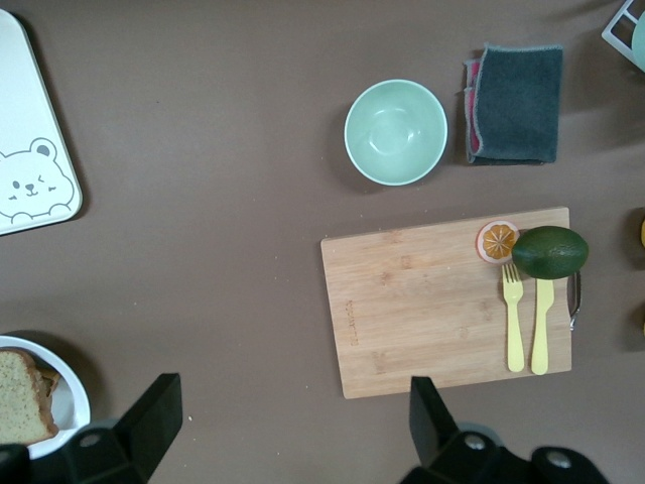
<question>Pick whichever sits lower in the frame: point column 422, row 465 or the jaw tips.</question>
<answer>point column 422, row 465</answer>
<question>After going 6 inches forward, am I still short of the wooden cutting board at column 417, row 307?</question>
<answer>yep</answer>
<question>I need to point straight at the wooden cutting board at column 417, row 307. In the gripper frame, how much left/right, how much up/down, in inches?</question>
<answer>right 5.6 and down 2.8</answer>
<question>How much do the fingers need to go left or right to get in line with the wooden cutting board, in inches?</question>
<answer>right 5.6</answer>
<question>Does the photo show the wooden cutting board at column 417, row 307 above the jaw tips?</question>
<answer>yep</answer>
